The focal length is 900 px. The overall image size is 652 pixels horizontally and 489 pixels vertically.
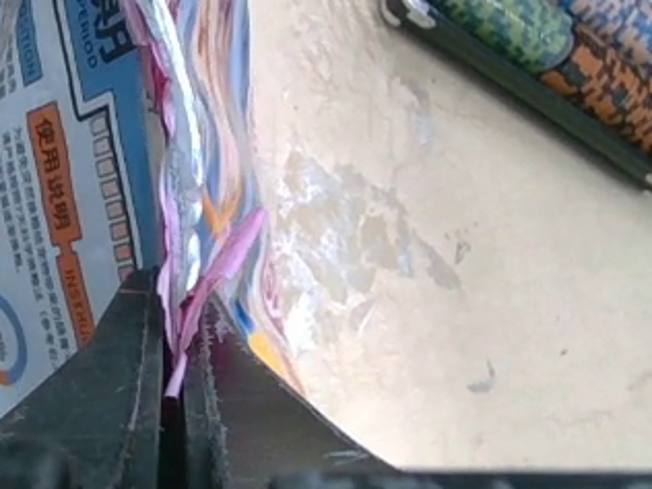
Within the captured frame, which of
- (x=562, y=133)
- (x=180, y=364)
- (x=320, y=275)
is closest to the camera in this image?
(x=180, y=364)

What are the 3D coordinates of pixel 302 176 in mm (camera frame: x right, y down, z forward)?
(-14, -36, 468)

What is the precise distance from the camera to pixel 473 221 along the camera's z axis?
0.51 metres

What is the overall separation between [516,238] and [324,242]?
0.12m

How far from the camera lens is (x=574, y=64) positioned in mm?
505

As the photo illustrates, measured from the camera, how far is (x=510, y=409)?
1.655ft

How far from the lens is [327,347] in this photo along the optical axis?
1.511 feet

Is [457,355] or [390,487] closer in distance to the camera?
[390,487]

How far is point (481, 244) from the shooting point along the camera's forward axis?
513mm

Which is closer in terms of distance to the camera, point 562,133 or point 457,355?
point 457,355

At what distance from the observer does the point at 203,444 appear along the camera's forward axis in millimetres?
82

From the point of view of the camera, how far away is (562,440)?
0.52 metres

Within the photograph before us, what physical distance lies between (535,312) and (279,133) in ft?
0.58

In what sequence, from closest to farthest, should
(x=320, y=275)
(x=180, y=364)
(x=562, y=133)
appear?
(x=180, y=364)
(x=320, y=275)
(x=562, y=133)

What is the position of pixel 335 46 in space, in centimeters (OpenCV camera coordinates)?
(0.4, -10.8, 49.0)

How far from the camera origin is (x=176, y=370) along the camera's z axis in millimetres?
104

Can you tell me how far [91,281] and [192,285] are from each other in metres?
0.04

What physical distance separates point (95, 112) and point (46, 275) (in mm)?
36

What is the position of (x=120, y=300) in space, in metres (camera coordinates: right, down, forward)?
(-0.030, 0.008, 0.126)

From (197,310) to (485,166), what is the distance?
418 millimetres

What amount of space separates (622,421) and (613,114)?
0.561 feet

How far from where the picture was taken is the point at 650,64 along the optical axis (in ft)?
1.77
